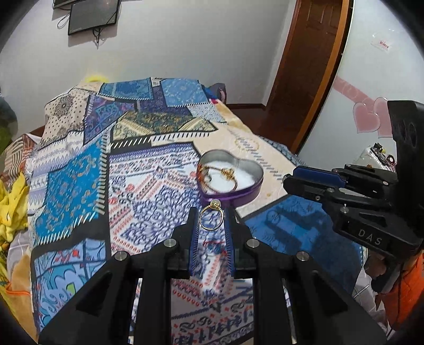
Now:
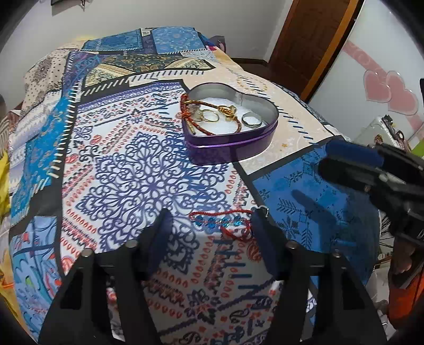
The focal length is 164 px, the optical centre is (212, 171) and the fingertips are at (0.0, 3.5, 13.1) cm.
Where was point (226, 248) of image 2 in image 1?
[227, 263]
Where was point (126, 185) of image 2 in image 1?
[159, 223]
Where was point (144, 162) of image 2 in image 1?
[171, 208]
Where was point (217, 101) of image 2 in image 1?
[220, 163]
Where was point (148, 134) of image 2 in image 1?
[171, 187]
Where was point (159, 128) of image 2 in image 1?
[179, 183]
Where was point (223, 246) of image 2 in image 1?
[225, 262]
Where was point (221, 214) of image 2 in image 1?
[223, 242]
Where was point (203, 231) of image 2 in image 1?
[212, 252]
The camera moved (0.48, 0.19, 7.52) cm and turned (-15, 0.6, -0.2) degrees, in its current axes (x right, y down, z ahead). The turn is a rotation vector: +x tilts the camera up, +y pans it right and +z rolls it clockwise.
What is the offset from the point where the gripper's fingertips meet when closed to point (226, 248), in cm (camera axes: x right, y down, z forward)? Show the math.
In image 1: (227, 263)
Lens distortion: too large to triangulate
Depth ≈ 11.2 cm
Right of the camera ≈ 1.0 cm
Down from the camera ≈ 5.8 cm
Offset = (right, down, depth) − fingertips = (1.0, 5.8, 11.2) − (0.0, 3.5, 13.1) = (1.0, 2.3, -1.9) cm
Between the fingers? maybe
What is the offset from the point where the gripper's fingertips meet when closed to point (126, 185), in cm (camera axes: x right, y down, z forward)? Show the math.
In image 1: (159, 223)
Lens distortion: too large to triangulate
Depth ≈ 13.0 cm
Right of the camera ≈ -7.6 cm
Down from the camera ≈ 1.3 cm
Offset = (right, down, depth) − fingertips = (-7.6, 1.3, 13.0) − (0.0, 3.5, 13.1) = (-7.6, -2.2, -0.1) cm
Between the fingers? no
